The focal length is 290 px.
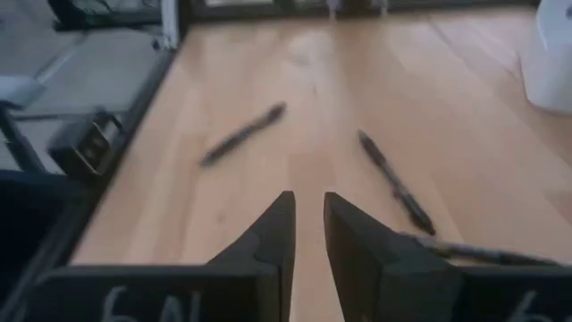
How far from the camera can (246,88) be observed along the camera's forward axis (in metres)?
0.429

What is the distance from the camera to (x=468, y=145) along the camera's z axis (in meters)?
0.320

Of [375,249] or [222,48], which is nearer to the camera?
[375,249]

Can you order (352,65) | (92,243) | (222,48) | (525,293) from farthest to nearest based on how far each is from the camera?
(222,48) > (352,65) > (92,243) > (525,293)

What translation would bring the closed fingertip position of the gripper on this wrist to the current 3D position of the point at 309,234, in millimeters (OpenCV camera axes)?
(10, 47, 143)

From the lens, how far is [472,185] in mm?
280

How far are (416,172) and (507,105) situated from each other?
0.183m

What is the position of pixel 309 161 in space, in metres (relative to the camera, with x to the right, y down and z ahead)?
(0.026, 0.002, 0.315)

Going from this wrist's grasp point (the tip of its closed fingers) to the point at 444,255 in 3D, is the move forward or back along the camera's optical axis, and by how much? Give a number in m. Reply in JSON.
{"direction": "forward", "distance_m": 0.121}

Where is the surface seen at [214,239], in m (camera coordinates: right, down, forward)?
(-0.063, 0.070, 0.254)

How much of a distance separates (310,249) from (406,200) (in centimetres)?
10.0

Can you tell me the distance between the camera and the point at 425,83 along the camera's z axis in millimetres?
415

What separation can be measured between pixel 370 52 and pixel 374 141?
0.232 meters

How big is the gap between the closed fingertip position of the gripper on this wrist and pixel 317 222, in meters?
0.158

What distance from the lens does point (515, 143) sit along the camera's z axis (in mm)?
318

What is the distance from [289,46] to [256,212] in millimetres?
364

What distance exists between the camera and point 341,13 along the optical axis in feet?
2.016

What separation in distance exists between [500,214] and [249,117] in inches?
11.24

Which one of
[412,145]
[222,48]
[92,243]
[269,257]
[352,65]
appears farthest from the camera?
[222,48]

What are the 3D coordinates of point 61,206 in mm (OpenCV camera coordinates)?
(-224, 47, 288)

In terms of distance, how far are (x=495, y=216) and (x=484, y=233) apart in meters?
0.023

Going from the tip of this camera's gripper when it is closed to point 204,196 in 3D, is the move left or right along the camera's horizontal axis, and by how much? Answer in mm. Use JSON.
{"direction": "left", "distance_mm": 91}

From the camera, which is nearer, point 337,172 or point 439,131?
point 337,172

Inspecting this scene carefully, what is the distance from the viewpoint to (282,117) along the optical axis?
14.70 inches

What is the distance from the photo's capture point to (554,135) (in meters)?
0.323

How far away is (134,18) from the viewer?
62.3 centimetres
